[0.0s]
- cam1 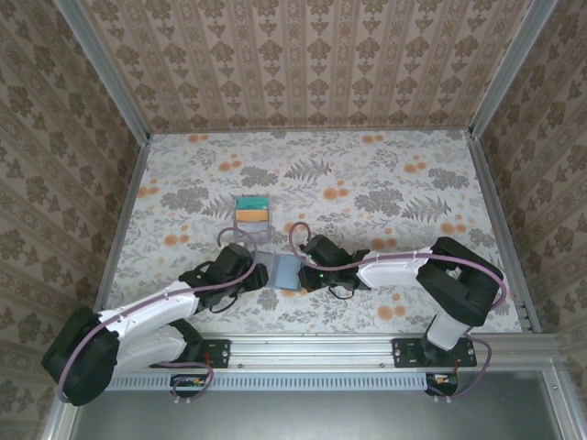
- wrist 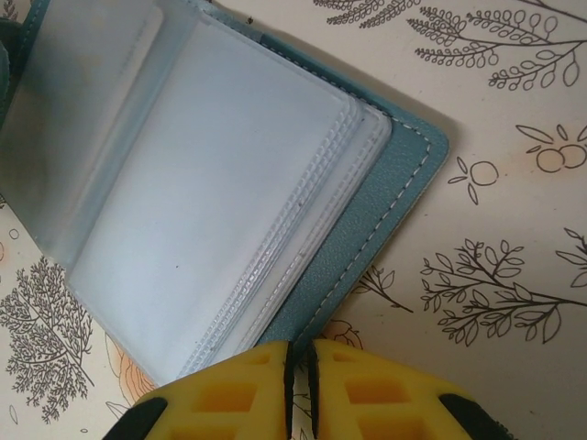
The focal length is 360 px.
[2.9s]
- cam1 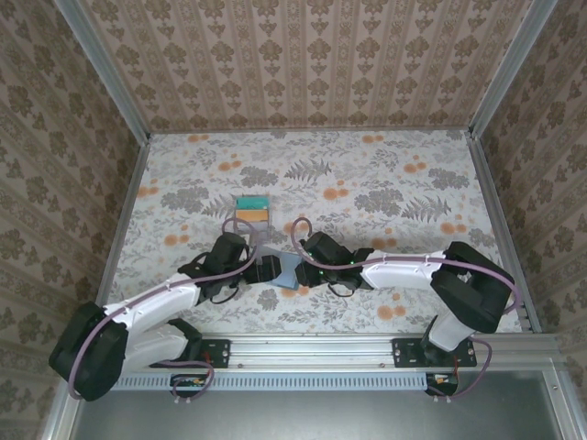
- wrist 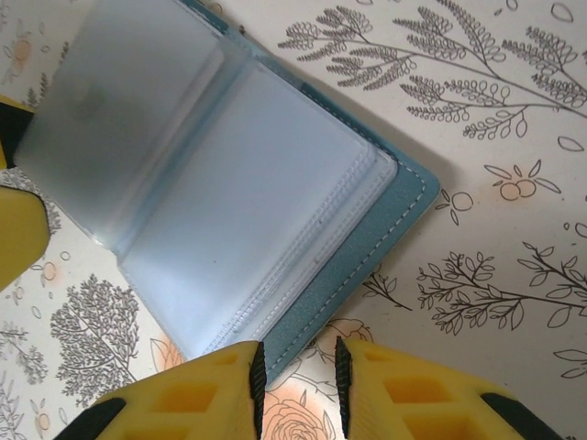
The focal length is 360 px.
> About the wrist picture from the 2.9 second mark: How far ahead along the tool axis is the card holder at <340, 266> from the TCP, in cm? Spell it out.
two centimetres
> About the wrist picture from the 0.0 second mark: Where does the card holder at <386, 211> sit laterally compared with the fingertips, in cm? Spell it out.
right two centimetres
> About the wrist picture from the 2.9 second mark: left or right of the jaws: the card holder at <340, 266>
right
